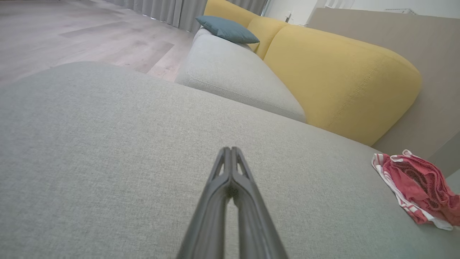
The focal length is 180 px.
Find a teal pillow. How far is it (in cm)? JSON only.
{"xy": [222, 27], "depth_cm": 151.8}
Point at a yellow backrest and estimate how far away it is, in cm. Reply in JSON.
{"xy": [352, 82], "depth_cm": 64.0}
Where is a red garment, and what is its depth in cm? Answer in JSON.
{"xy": [419, 180], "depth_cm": 36.3}
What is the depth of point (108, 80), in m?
0.337
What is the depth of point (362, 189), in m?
0.335
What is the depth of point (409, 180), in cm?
35.3
